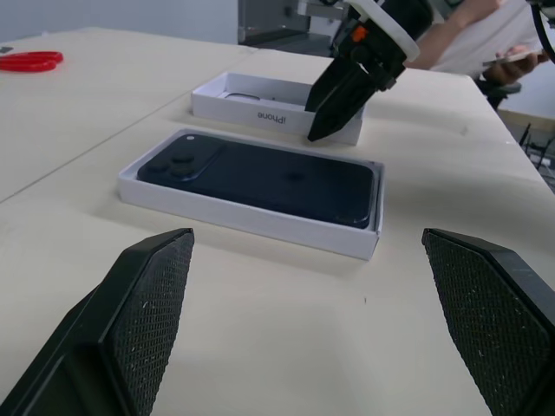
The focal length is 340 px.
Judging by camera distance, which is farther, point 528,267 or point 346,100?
point 346,100

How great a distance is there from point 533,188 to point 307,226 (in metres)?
0.235

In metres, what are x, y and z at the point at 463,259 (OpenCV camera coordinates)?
(0.045, 0.012, 0.082)

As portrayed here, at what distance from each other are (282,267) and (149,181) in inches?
4.05

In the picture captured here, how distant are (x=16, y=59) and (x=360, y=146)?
0.468 meters

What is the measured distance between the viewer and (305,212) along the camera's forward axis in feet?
0.660

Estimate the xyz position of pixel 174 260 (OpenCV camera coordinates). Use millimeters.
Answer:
(-26, 13, 87)

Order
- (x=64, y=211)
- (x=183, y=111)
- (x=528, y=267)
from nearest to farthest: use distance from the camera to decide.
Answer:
(x=528, y=267) < (x=64, y=211) < (x=183, y=111)

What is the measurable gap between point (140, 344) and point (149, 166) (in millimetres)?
180

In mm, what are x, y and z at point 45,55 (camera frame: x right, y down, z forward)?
(-322, -215, 469)

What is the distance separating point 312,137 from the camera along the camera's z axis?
316mm

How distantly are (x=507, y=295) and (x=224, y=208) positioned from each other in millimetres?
162

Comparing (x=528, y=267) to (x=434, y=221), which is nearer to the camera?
(x=528, y=267)

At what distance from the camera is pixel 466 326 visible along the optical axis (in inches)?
3.13

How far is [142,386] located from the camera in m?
0.067

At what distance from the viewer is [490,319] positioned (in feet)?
0.233

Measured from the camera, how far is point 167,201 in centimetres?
22.1

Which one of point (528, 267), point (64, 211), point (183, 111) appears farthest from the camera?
point (183, 111)

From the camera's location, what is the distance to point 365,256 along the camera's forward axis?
20.5cm

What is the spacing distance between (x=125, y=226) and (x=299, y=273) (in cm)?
11.2

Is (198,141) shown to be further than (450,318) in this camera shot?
Yes

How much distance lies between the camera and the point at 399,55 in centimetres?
26.7

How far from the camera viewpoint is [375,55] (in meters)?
0.269
